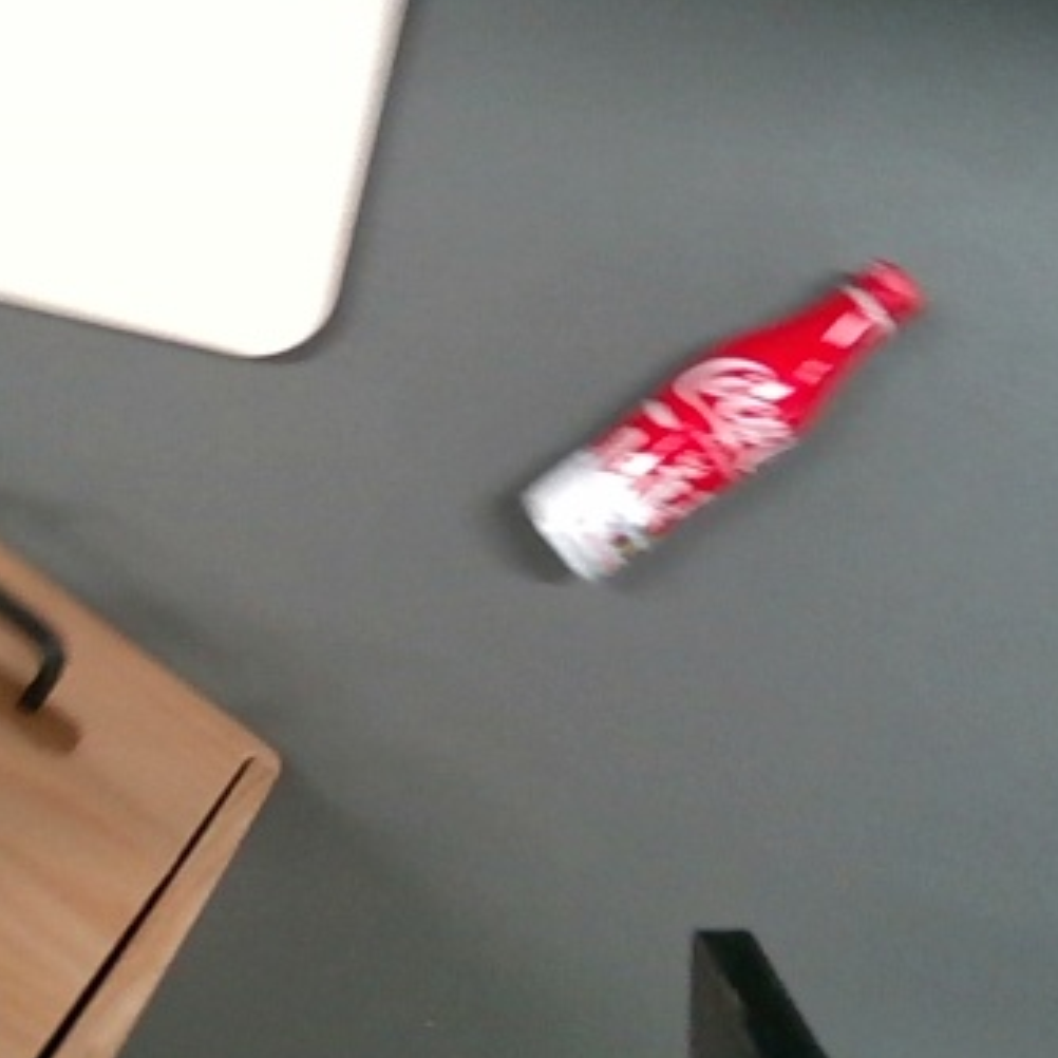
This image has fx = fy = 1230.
Prompt: Direction check: does moving the red cola bottle to the cream tray at pixel column 1, row 26 mean going left or right in the image?
A) right B) left
Response: B)

Prompt: To get to the red cola bottle, does the cream tray at pixel column 1, row 26 need to travel up or down in the frame?
A) down B) up
Response: A)

Prompt: is the red cola bottle more than 4 centimeters across
A) Yes B) No
Response: A)

